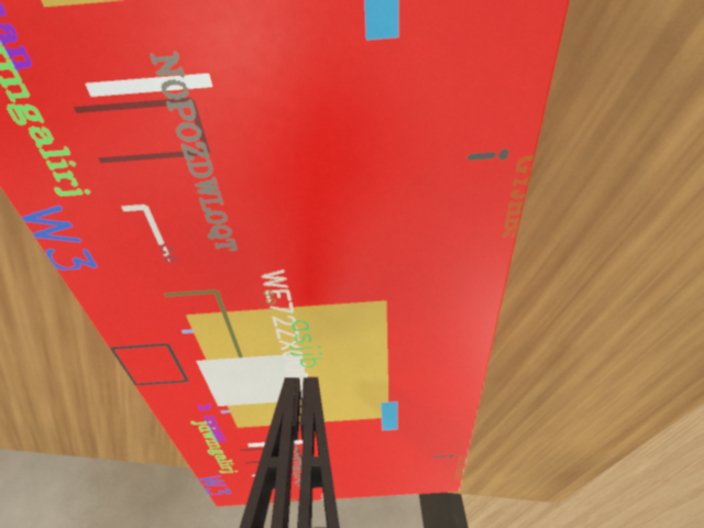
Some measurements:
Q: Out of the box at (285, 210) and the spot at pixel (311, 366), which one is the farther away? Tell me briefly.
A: My answer is the spot at pixel (311, 366).
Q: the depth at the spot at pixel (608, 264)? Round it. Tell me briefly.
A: Approximately 20 cm.
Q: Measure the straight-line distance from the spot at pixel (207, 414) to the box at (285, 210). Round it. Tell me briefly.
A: They're about 10 cm apart.
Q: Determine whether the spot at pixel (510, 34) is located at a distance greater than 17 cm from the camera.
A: No.
